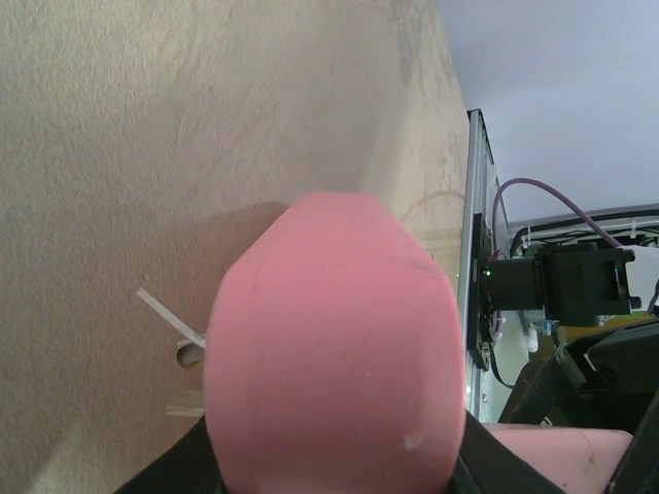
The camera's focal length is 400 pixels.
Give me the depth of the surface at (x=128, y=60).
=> Approximately 11 cm.
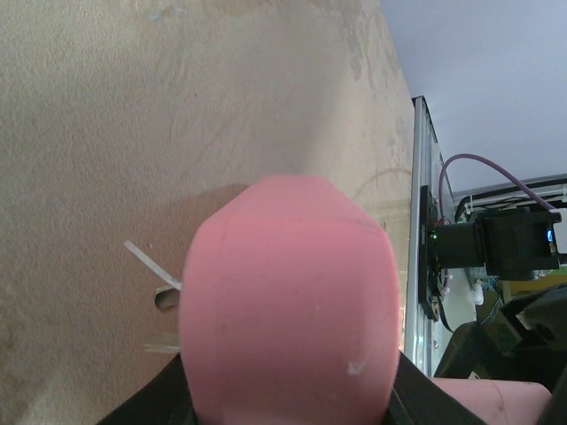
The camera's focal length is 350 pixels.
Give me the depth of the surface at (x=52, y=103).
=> Approximately 10 cm.
